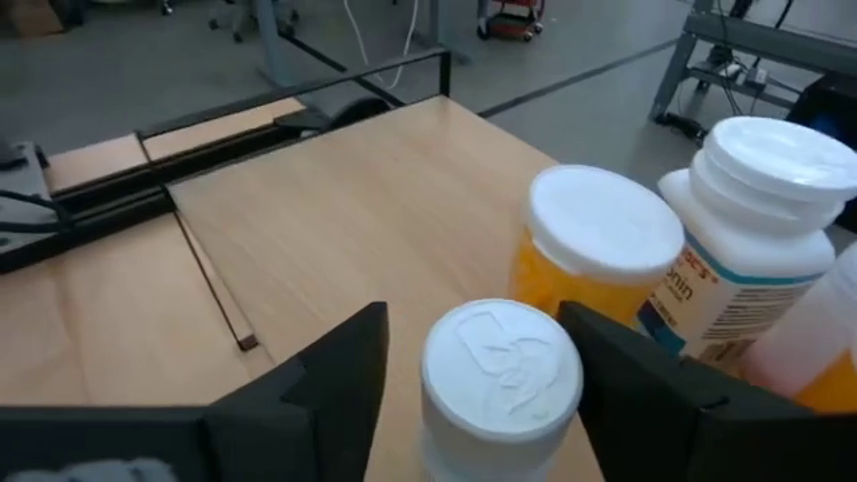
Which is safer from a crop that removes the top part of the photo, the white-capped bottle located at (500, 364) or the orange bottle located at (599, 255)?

the white-capped bottle

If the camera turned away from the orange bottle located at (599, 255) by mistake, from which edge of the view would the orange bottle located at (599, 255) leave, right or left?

right

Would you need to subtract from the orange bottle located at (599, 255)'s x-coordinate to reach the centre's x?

yes

